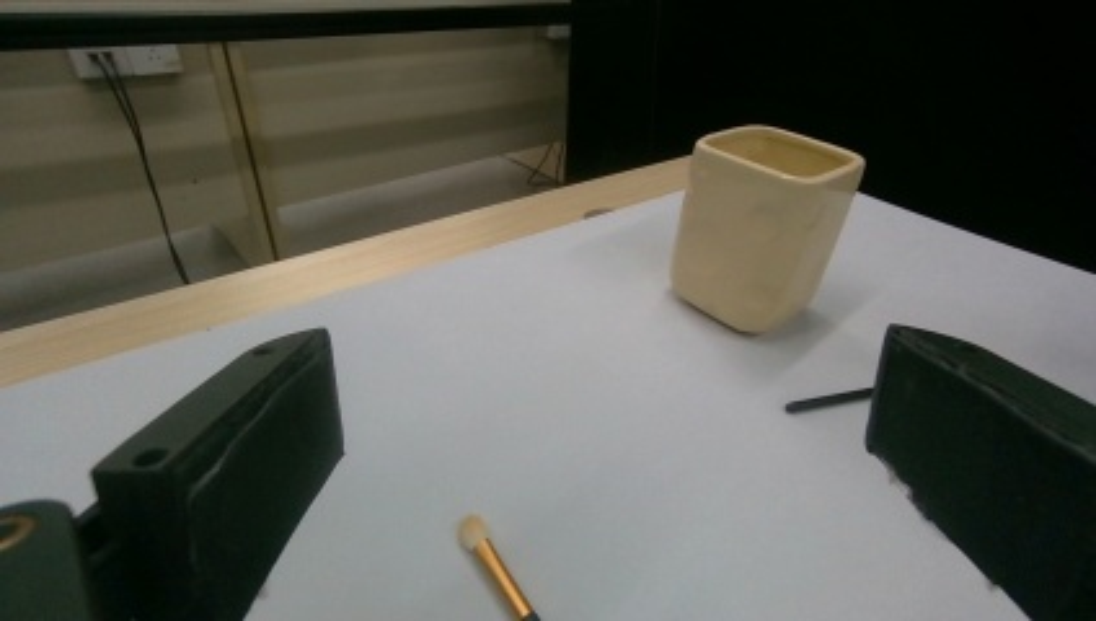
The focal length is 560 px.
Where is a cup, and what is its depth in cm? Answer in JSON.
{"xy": [774, 182], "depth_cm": 30.5}
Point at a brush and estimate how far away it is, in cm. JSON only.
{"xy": [474, 526], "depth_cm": 23.4}
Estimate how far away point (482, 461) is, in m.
0.27
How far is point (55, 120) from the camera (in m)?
1.04
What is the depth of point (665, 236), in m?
0.48
